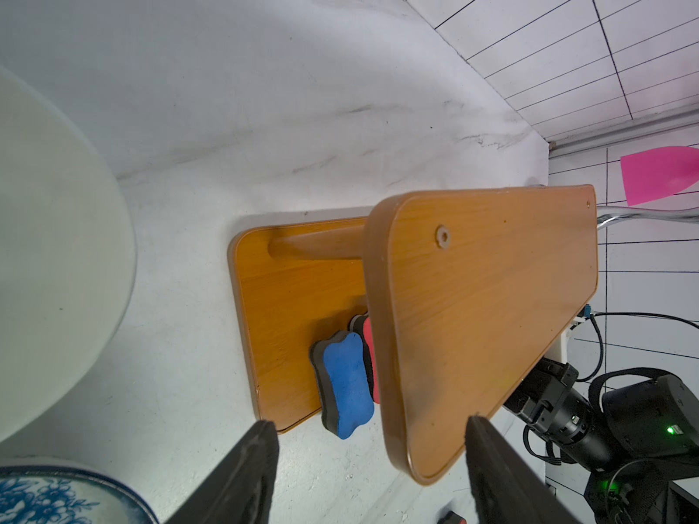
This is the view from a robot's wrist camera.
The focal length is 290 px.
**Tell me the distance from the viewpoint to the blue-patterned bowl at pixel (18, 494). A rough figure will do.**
approx. 12 cm

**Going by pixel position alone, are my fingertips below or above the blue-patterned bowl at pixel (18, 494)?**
above

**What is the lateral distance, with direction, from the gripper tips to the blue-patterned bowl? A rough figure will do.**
left 14 cm

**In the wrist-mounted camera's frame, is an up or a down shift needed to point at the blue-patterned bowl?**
down

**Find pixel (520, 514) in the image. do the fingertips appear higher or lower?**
higher

